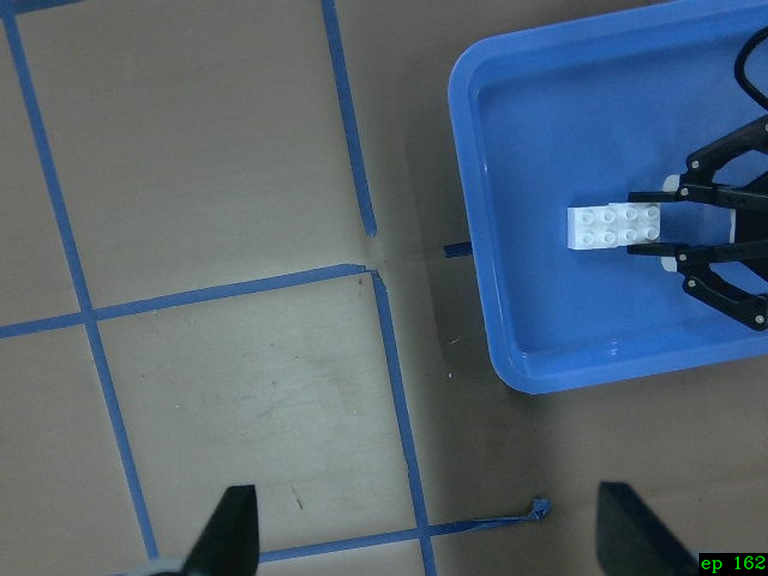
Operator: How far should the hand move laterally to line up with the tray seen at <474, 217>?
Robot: right 5 cm
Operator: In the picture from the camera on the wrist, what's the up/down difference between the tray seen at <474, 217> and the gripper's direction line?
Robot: up 8 cm
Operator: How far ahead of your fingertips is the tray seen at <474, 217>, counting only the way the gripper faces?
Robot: 26 cm
